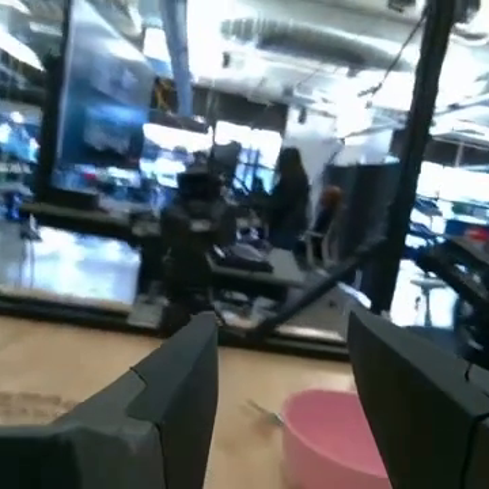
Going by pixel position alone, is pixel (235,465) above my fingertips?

No.

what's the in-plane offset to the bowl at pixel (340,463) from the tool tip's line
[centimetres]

You'd go 7.1cm right and 23.1cm down.

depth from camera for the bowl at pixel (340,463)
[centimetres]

Around 35.7cm.

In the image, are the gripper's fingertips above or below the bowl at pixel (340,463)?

In the image, the gripper's fingertips are above the bowl at pixel (340,463).

